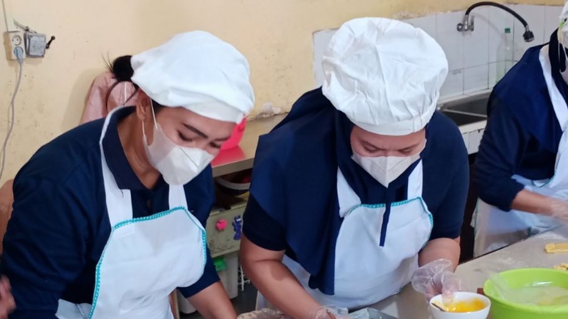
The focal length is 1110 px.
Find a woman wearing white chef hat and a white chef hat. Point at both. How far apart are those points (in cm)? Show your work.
Woman wearing white chef hat: at (121, 242), depth ≈ 226.5 cm
White chef hat: at (196, 76), depth ≈ 211.0 cm
Offset in the image plane ≈ 35.3 cm
Depth offset = 226.5 − 211.0 = 15.5 cm
Total distance = √(offset in the image plane² + depth offset²) = √(35.3² + 15.5²) = 38.6 cm
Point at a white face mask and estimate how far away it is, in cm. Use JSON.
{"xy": [173, 157], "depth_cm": 218.5}
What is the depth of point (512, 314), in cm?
229.4
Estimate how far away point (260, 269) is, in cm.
247.4
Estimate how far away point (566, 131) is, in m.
3.037
